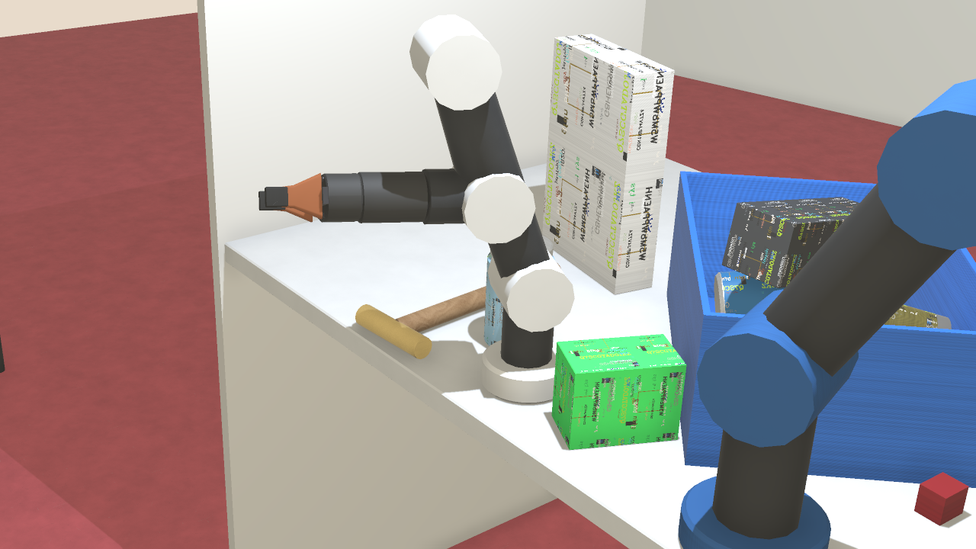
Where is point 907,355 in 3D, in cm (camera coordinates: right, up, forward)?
(40.0, -7.7, 119.5)

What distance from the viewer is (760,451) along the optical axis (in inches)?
42.00

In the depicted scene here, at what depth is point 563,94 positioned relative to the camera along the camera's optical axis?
1.648 metres

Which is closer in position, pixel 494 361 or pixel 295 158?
pixel 494 361

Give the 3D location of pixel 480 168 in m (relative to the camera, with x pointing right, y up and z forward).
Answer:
(-0.007, 0.105, 1.253)

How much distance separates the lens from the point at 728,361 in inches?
40.73

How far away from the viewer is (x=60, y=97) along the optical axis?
455.0 cm

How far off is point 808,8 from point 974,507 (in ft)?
12.362

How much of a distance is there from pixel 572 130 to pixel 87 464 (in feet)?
4.343

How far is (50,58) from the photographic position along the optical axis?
501.2 cm

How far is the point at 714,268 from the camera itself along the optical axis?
5.249 feet

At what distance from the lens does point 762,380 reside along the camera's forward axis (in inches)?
40.24

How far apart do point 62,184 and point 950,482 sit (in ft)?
10.289

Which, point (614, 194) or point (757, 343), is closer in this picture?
point (757, 343)

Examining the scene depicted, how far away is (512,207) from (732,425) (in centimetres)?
34.2

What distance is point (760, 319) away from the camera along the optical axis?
3.419ft
